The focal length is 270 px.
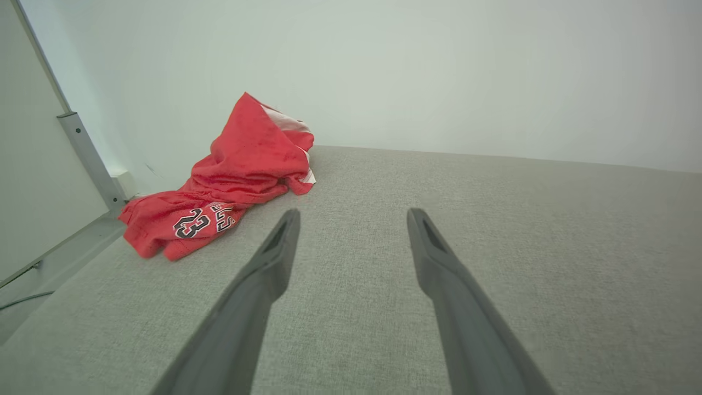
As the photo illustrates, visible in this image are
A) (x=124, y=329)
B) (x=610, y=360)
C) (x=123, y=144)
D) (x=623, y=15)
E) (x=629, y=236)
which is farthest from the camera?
(x=123, y=144)

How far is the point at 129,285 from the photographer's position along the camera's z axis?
23.6 centimetres

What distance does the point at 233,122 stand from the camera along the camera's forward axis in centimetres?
30.6

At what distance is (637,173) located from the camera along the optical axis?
15.17 inches

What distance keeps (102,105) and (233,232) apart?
808mm

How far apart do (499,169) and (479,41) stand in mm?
301

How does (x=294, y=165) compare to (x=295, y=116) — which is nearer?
(x=294, y=165)

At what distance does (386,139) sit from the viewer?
63.6 centimetres

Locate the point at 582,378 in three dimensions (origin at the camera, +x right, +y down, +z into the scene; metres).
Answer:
(0.150, 0.109, 0.161)

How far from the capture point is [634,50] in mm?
462

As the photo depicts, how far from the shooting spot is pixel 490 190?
12.95 inches

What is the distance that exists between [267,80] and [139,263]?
0.508m

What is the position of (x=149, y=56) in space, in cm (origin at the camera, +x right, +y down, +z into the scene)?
(-49.9, -38.3, 63.0)

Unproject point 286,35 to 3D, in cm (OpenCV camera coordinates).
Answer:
(-13.9, -37.8, 56.1)

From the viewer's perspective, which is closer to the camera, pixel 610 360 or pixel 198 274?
pixel 610 360

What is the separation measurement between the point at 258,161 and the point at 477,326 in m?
0.289

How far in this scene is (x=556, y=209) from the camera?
0.293m

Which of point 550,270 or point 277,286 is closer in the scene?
point 277,286

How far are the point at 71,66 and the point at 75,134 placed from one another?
178 millimetres

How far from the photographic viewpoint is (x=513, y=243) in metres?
0.250

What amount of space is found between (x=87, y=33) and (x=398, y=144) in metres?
0.842

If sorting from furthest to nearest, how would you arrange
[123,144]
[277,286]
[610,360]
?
[123,144]
[610,360]
[277,286]

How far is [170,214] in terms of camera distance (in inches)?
10.79
